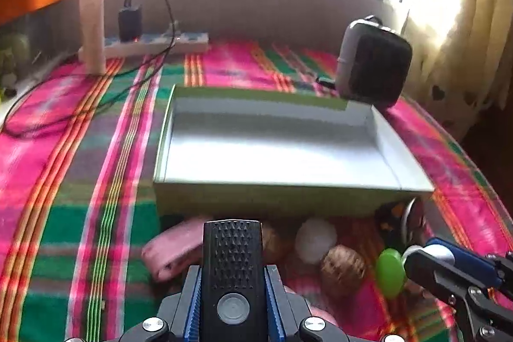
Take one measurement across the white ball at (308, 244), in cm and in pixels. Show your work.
True size ≈ 3.3 cm
Edges: (298, 258), (328, 222)
Size in pixels = √((328 − 298)² + (258 − 222)²) = 47 px
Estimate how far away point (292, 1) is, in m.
0.493
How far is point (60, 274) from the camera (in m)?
0.147
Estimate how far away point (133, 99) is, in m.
0.294
